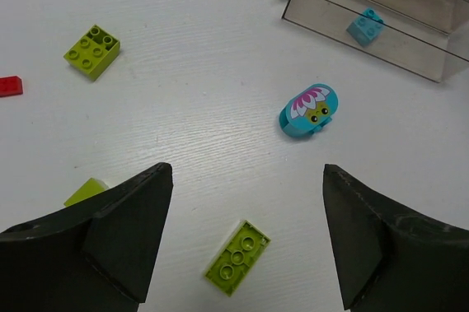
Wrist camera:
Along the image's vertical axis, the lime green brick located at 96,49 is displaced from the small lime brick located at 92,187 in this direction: up.
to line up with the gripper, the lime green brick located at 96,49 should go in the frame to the right.
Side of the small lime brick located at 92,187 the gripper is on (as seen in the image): right
